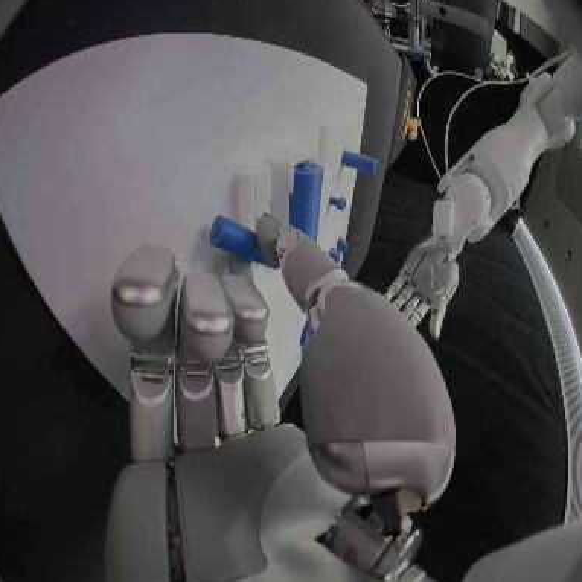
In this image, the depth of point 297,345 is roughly 13.6 inches.
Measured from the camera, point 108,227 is 2.6 inches away.
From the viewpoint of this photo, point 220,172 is 4.3 inches away.
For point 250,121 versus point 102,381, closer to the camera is point 102,381.
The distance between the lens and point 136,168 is 2.7 inches.
